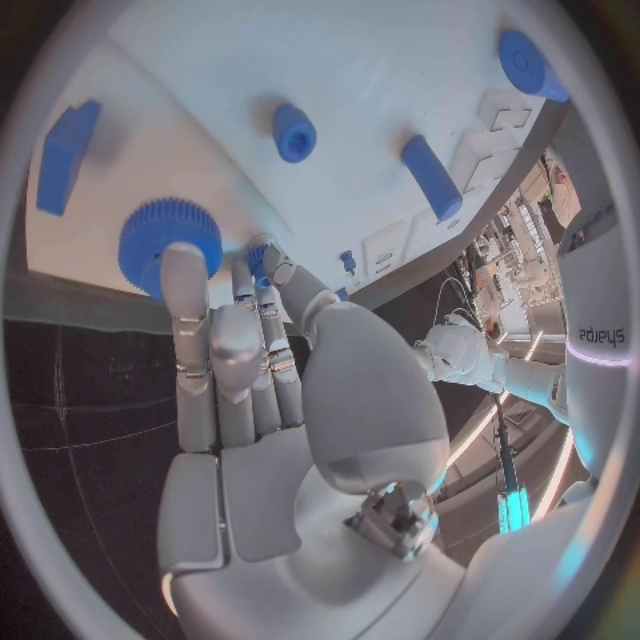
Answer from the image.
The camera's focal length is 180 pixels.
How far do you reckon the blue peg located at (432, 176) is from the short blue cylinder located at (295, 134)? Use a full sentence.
Measured in 3D, the distance from the blue peg located at (432, 176) to the short blue cylinder located at (295, 134) is 7.0 cm.

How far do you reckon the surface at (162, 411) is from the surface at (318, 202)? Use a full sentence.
Measured in 3D, the distance from the surface at (162, 411) to the surface at (318, 202) is 70.0 cm.

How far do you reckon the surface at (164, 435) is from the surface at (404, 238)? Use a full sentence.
Measured in 3D, the distance from the surface at (164, 435) to the surface at (404, 238) is 76.8 cm.

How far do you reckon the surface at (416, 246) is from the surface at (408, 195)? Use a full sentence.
Measured in 3D, the distance from the surface at (416, 246) to the surface at (408, 195) is 13.3 cm.

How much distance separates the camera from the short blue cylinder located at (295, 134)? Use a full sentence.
The z-distance from the camera to the short blue cylinder located at (295, 134) is 5.1 cm.

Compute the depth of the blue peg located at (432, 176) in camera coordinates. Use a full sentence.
From the lens, the blue peg located at (432, 176) is about 6.9 cm away.

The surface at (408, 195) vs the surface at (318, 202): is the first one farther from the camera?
yes

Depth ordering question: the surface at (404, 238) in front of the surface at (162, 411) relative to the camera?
yes

